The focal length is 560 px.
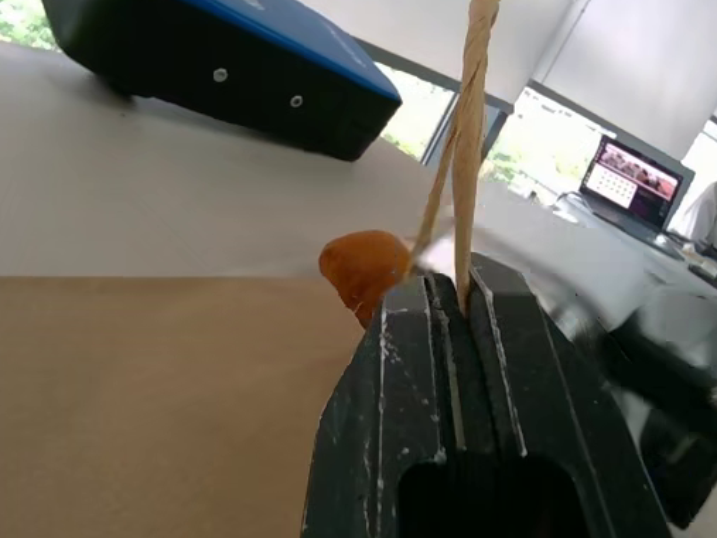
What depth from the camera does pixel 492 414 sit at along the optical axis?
6.0 cm

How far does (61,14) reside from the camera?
0.493 metres

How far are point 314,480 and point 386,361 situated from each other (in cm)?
1.5

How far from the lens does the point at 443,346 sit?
69mm

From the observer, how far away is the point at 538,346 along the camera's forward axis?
0.212ft

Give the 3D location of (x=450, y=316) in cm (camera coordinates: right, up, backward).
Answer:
(1.2, -0.6, -7.4)

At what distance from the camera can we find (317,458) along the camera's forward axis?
6.2 centimetres

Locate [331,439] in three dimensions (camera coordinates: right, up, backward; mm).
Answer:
(-3, -19, -62)

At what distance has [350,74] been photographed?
569 millimetres

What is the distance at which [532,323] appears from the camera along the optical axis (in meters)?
0.068

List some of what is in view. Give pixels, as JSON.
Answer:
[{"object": "laptop", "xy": [634, 181]}, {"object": "beige cord handle", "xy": [473, 139]}]

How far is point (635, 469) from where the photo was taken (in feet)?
0.184
